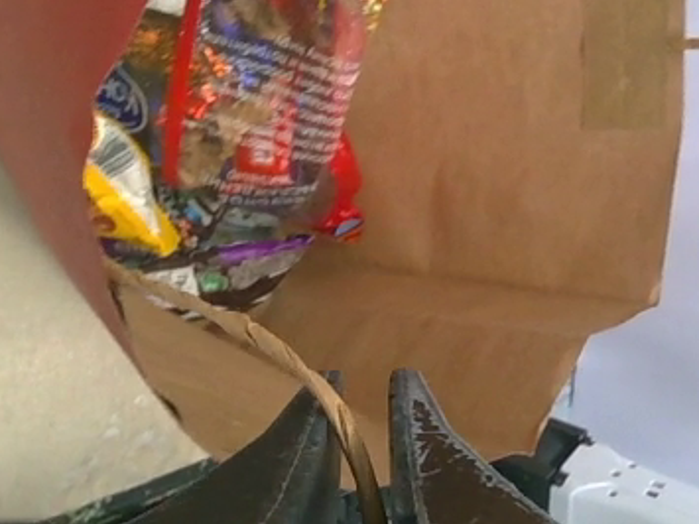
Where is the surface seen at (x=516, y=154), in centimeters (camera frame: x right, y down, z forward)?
(8.8, -5.6, 39.4)

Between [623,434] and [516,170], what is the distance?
578 mm

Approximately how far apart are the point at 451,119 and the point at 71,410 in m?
0.263

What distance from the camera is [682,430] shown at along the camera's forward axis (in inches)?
32.06

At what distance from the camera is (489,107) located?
1.313 ft

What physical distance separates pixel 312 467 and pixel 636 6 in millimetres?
321

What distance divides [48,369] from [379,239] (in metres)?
0.194

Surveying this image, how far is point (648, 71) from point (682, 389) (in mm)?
558

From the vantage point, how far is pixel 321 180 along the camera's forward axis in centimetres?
41.4

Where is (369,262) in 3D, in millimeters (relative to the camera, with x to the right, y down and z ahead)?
(12, 0, 460)

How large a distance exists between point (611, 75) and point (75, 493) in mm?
367

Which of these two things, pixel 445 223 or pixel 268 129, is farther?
pixel 445 223

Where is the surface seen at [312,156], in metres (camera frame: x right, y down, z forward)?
(-0.017, -0.051, 0.370)

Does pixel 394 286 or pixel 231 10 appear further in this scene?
pixel 394 286

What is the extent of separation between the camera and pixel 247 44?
14.18 inches

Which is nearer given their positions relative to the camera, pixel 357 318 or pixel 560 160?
pixel 560 160

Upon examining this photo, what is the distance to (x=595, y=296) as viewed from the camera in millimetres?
369

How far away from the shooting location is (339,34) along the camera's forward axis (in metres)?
0.340

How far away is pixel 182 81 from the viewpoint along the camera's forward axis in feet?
1.198

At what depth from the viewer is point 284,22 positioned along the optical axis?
351mm

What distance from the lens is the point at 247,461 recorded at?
9.6cm
